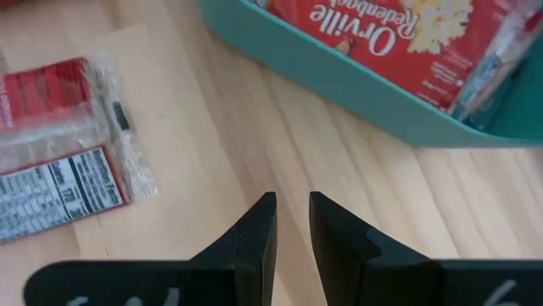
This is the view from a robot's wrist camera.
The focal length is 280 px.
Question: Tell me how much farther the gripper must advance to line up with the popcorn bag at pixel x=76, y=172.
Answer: 6.0 cm

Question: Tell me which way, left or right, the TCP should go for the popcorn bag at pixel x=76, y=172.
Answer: Left

